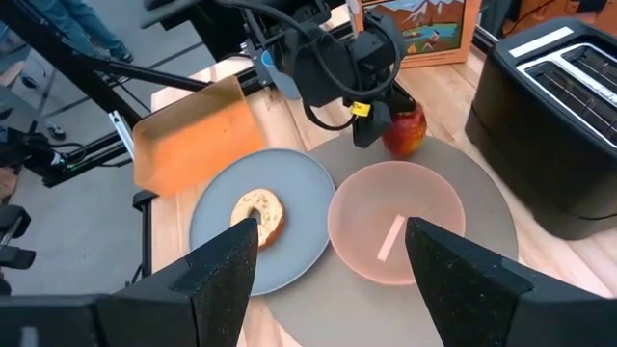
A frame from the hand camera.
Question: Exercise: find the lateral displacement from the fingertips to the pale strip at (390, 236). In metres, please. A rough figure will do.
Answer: Just about 0.11m to the right.

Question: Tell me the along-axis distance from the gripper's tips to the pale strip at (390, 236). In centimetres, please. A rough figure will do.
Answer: 30cm in the pointing direction.

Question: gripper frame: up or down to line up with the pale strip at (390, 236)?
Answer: You'd move down.

